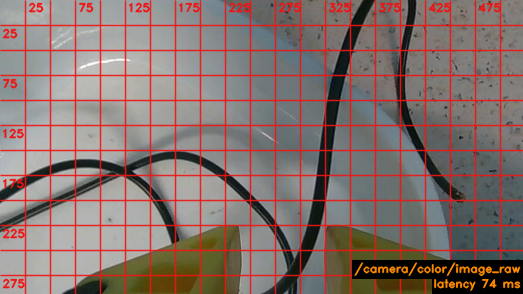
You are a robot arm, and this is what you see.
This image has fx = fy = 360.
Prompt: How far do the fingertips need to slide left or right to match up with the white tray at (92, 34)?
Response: left: 6.6 cm

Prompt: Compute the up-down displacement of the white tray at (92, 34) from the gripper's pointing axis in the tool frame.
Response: up: 4.1 cm

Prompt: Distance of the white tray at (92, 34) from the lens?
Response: around 12.4 cm

